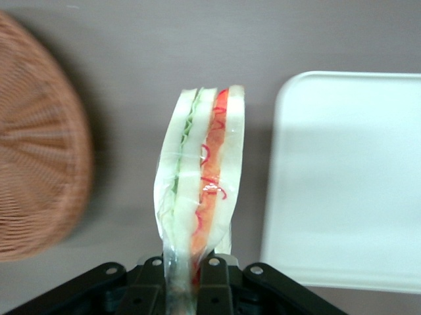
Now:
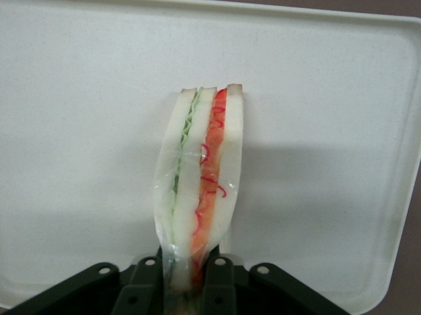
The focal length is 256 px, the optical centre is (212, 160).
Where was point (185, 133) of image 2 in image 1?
moved
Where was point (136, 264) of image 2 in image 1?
on the gripper
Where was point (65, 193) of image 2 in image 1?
[329, 206]
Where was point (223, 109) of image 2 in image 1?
moved
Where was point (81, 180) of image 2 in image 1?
[343, 197]
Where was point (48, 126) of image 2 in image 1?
[328, 160]
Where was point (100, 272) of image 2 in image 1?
on the gripper
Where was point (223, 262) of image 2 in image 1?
on the gripper
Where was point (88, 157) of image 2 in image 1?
[352, 181]
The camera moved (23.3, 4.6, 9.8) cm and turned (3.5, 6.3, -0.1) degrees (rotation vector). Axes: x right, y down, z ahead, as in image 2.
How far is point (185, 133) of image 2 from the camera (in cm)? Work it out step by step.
Match in image 1: it moved, so can't triangulate
Depth by eye: about 15.1 cm
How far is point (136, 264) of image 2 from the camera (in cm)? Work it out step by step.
Match in image 1: it moves with the camera, so can't triangulate
Depth by eye: about 11.8 cm
